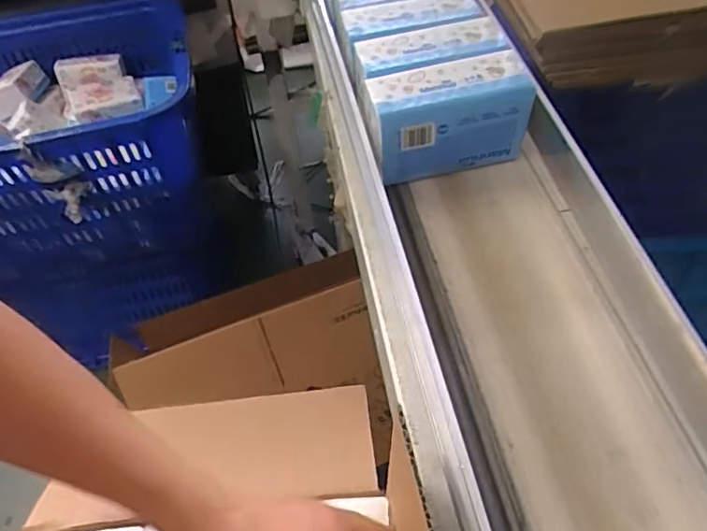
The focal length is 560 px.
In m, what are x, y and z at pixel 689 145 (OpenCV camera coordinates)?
(0.461, -0.165, 0.765)

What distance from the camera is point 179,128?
0.950 m

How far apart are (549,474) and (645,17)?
1.615 feet

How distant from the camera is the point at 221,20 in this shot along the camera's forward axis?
1.307 meters

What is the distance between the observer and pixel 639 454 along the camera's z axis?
363 millimetres

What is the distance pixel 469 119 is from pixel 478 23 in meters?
0.117

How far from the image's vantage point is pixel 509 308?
0.437m

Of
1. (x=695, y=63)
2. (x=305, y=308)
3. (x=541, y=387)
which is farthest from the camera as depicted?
(x=305, y=308)

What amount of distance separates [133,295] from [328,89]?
0.886 m

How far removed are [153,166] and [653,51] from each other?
31.02 inches

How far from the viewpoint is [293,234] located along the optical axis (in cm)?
156.6

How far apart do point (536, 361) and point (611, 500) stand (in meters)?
0.103

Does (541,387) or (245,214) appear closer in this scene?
(541,387)

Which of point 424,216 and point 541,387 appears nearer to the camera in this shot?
point 541,387

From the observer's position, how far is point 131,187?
3.381ft

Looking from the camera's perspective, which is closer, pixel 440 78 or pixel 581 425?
pixel 581 425

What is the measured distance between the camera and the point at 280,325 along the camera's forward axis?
103.6cm

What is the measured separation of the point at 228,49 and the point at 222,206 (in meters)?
0.506

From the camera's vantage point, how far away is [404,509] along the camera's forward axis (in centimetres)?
38.5

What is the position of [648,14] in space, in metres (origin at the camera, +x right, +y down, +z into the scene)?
(0.314, -0.267, 0.594)

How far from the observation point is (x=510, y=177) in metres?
0.527

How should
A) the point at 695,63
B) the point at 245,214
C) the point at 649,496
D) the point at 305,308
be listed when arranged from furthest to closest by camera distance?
the point at 245,214
the point at 305,308
the point at 695,63
the point at 649,496

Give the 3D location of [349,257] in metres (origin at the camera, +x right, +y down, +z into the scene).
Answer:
(-0.008, -0.015, 1.078)
